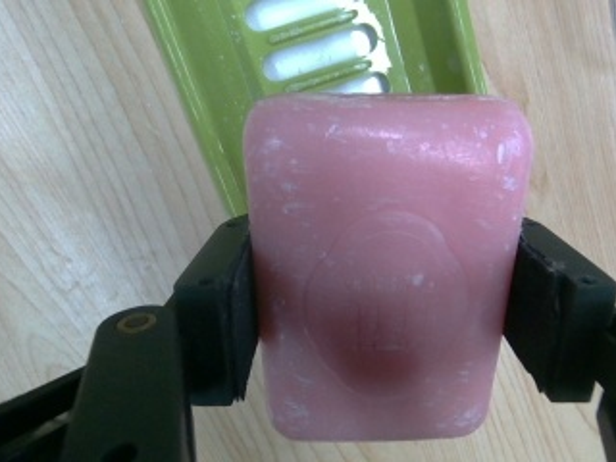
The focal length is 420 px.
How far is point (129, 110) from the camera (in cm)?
15.6
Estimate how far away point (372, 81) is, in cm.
15.6
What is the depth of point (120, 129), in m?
0.157
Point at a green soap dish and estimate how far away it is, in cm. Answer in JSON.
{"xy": [251, 51], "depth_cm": 13.8}
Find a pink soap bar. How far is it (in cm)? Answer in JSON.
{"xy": [385, 176], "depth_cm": 6.6}
